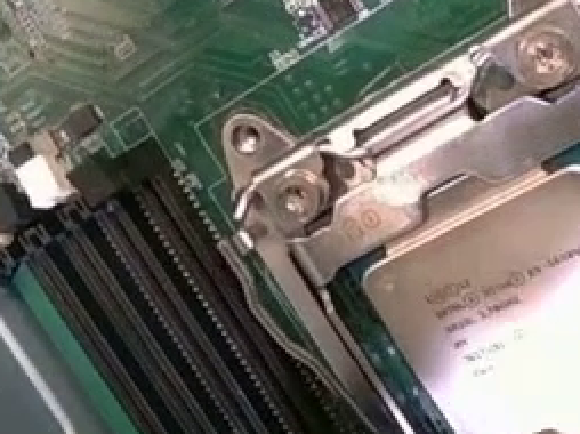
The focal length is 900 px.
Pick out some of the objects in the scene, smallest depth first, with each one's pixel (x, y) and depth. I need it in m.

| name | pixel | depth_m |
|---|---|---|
| silver screw | [546, 55] | 0.134 |
| silver screw | [300, 197] | 0.155 |
| silver screw | [245, 138] | 0.162 |

